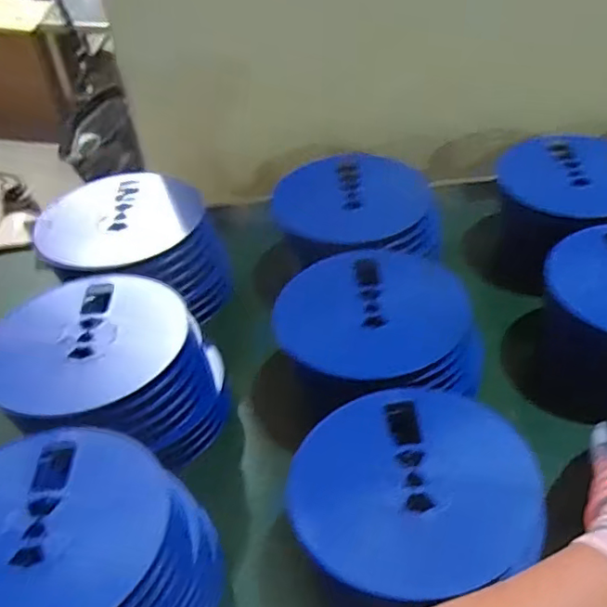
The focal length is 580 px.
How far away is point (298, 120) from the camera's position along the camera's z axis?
97.8cm

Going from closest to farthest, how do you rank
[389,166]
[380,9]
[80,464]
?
[80,464] → [389,166] → [380,9]

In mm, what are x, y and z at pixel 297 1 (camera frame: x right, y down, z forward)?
(2, -411, 941)

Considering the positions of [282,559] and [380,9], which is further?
[380,9]

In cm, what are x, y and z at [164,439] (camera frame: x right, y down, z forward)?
(-12.1, 12.3, 51.6)

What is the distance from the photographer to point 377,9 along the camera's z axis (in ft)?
3.281

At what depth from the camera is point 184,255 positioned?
66.2 cm

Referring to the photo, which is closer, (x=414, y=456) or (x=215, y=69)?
(x=414, y=456)

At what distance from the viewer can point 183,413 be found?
1.739ft

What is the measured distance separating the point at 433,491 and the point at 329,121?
749 millimetres

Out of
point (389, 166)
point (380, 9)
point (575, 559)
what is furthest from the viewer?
point (380, 9)

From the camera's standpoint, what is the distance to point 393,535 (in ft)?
1.163

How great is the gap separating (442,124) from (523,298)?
499mm

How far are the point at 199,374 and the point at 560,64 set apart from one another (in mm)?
904

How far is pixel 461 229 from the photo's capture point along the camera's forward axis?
776mm

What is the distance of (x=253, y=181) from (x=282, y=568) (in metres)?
0.633

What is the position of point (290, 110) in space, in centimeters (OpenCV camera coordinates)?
(-1.2, -27.6, 96.7)

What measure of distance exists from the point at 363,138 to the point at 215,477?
677 millimetres

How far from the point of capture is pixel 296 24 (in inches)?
37.30

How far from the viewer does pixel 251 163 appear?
942mm

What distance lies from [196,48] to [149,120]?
10.8 cm

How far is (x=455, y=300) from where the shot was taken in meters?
0.547

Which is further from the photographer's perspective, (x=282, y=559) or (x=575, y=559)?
(x=282, y=559)
